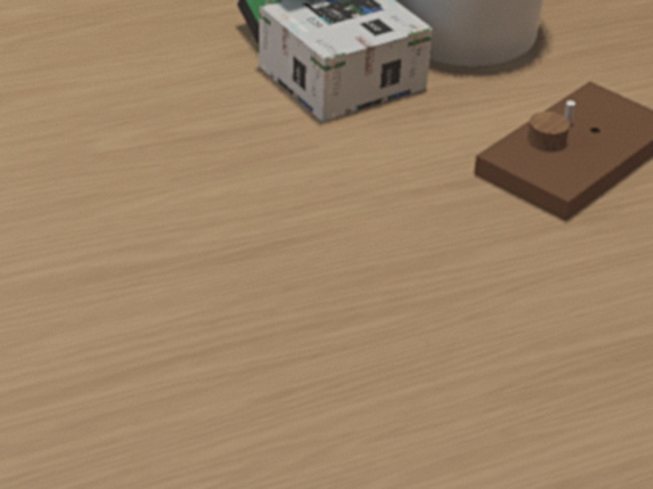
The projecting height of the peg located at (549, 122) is 1.3 cm.
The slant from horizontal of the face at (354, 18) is 0 degrees.
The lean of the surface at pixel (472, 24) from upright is 3 degrees.
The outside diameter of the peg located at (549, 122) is 2.5 cm.
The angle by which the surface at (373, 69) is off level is 90 degrees.
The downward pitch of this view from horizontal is 37 degrees.
